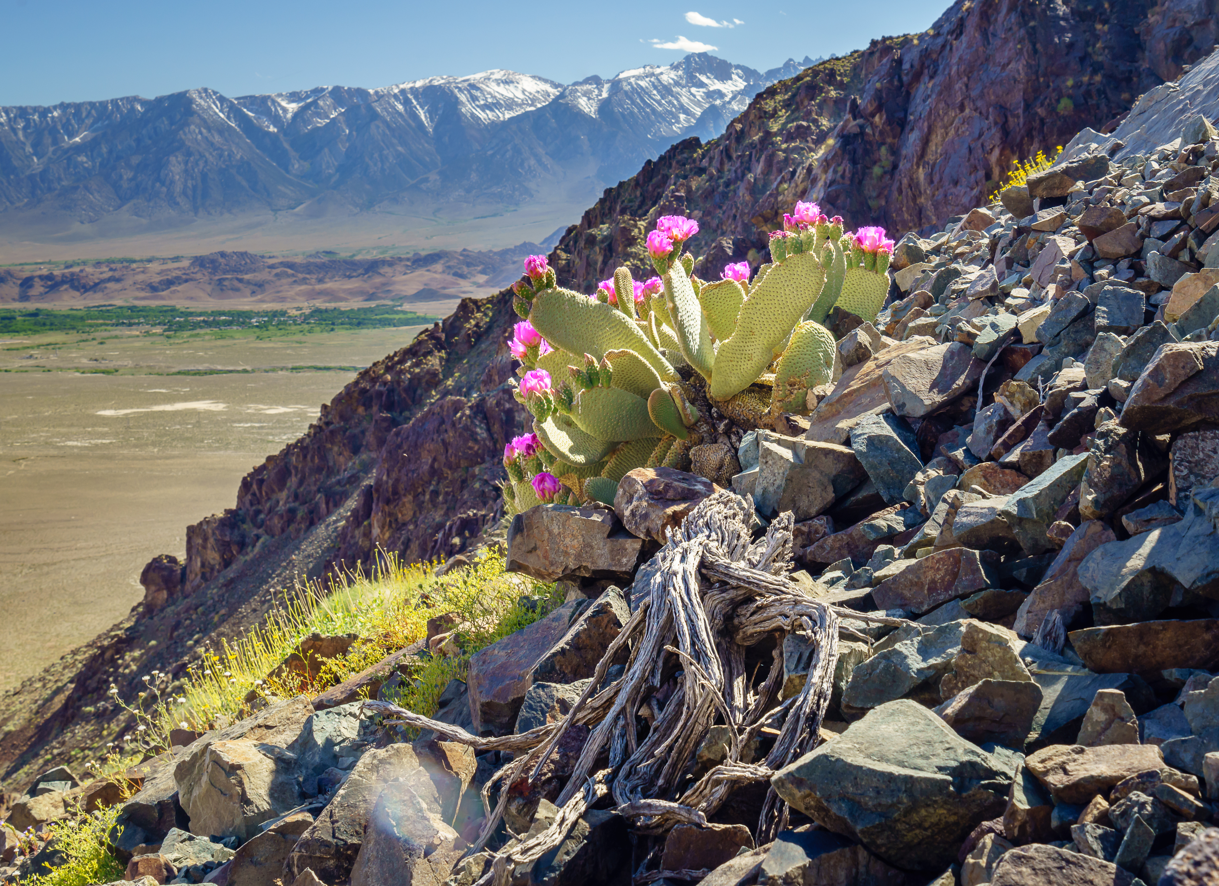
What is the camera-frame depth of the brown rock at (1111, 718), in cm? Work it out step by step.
Opposite edges: (1076, 741), (1139, 741)
Actual span across the line of sight ≈ 12.6 cm
Span in the image = 1139 - 1076 = 63 px
Focal length ≈ 810 px
Distance = focal length * actual span / span in the image = 810 * 12.6 / 63 = 162.0 cm
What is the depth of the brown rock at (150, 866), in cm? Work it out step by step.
Opposite edges: (127, 865), (176, 870)
Actual span across the line of sight ≈ 18.4 cm
Span in the image = sqrt((176 - 127)^2 + (870 - 865)^2) = 49 px
Distance = focal length * actual span / span in the image = 810 * 18.4 / 49 = 304.2 cm
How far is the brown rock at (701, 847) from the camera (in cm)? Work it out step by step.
Opposite edges: (665, 847), (754, 846)
Actual span across the line of sight ≈ 20.7 cm
Span in the image = sqrt((754 - 665)^2 + (847 - 846)^2) = 89 px
Distance = focal length * actual span / span in the image = 810 * 20.7 / 89 = 188.4 cm
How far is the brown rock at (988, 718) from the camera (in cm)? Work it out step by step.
Opposite edges: (934, 710), (1032, 720)
Actual span across the line of sight ≈ 21.5 cm
Span in the image = sqrt((1032 - 934)^2 + (720 - 710)^2) = 99 px
Distance = focal length * actual span / span in the image = 810 * 21.5 / 99 = 175.9 cm
